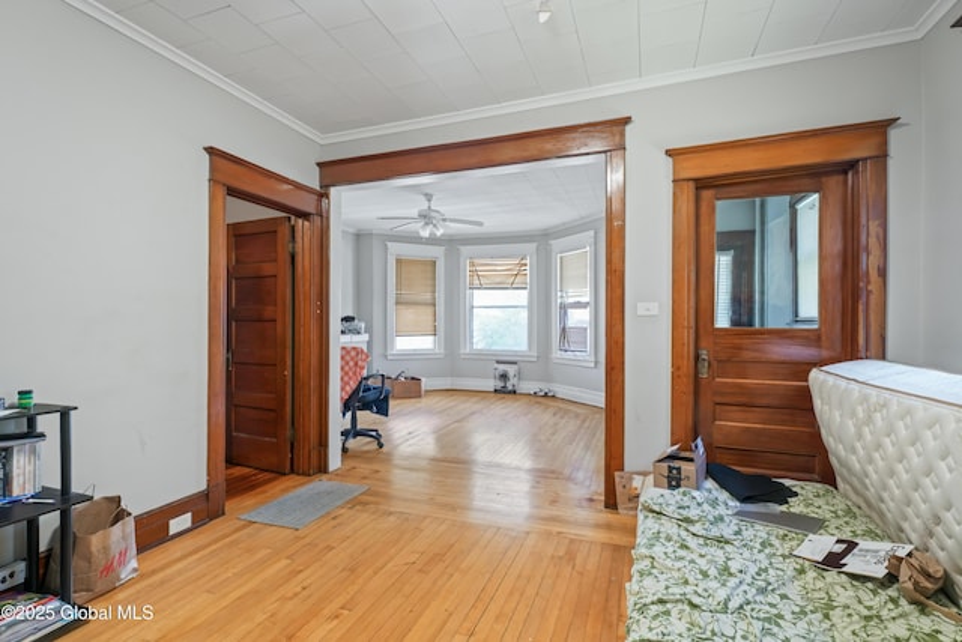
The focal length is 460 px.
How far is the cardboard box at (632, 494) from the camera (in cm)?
292.9
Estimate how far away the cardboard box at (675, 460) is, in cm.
236.7
